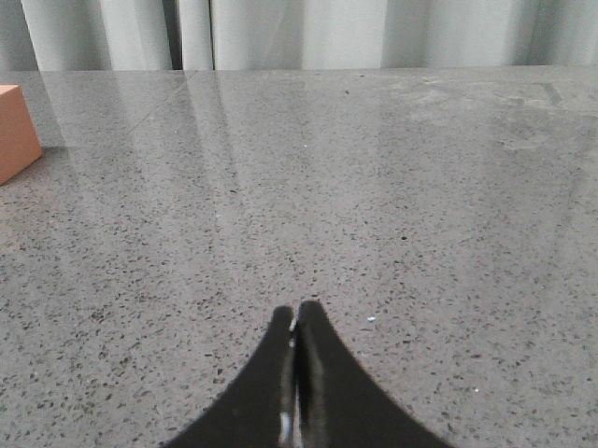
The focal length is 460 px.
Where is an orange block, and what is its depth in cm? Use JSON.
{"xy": [20, 144], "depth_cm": 36.5}
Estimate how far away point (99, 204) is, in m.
0.318
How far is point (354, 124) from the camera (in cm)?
44.5
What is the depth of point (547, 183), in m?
0.327
